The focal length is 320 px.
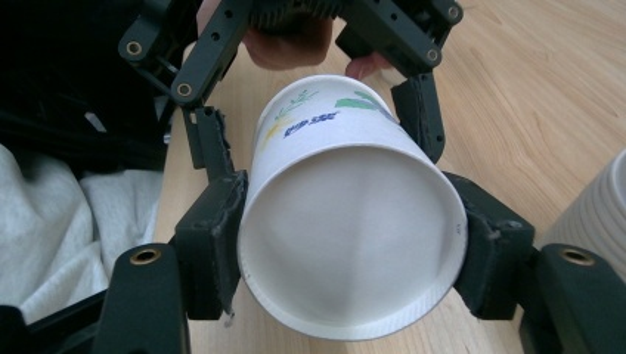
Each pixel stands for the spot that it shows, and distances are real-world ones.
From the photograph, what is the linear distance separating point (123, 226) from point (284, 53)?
21.3 centimetres

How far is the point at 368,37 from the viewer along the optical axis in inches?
5.90

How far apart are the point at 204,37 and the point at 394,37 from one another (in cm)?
8.1

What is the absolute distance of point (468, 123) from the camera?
0.970 ft

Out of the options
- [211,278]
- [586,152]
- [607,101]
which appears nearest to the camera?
[211,278]

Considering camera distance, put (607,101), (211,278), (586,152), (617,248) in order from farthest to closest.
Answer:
(607,101) > (586,152) > (617,248) > (211,278)

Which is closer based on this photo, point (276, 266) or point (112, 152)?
point (276, 266)

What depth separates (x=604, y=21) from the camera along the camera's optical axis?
1.179 ft

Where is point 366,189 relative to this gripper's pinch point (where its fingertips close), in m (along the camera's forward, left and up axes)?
(-0.038, -0.004, 0.004)

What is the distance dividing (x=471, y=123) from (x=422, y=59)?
0.602 ft

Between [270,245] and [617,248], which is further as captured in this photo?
[617,248]

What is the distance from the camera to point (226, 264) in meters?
0.07

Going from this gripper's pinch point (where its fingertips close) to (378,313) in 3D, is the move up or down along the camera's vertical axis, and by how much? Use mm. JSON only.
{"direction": "down", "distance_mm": 29}

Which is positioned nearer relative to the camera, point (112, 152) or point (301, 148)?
point (301, 148)

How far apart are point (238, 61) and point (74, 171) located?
0.23 m

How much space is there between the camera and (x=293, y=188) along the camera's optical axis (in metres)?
0.07

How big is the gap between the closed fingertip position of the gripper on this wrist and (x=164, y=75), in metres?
0.09

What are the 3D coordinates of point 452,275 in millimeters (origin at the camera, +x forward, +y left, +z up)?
(79, -35, -24)

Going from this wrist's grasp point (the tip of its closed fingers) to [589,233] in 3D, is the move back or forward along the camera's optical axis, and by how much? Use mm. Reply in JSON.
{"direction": "forward", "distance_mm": 35}

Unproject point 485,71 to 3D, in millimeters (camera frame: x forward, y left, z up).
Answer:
(337, -183, 111)

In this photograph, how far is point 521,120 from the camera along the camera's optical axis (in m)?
0.29

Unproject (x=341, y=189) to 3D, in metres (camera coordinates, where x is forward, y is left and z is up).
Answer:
(0.074, -0.007, -0.003)

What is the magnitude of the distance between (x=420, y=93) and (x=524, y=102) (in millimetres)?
223

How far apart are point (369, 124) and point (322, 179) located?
1.8 cm

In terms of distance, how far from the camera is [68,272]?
22.5cm

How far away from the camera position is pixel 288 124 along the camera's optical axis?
88 millimetres

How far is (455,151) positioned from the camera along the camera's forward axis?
0.912 feet
